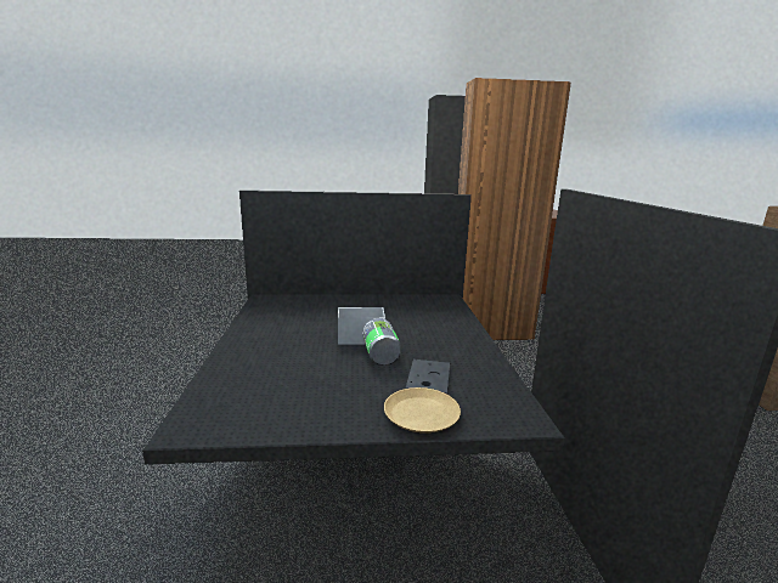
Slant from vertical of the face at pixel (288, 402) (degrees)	90 deg
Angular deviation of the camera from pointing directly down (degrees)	72 deg
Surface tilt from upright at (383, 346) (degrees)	0 deg
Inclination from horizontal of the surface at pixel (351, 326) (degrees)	90 deg
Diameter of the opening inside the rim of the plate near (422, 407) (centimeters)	13.4 cm
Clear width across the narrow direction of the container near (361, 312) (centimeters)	6.9 cm
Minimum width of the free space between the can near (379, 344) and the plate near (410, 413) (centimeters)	12.7 cm
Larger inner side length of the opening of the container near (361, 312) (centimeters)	11.1 cm
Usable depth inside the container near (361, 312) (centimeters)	6.9 cm
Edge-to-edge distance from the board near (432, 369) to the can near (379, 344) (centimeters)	3.2 cm
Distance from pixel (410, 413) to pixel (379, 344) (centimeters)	20.0 cm
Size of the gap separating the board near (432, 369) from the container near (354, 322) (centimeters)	11.6 cm
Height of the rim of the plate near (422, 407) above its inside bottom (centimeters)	1.3 cm
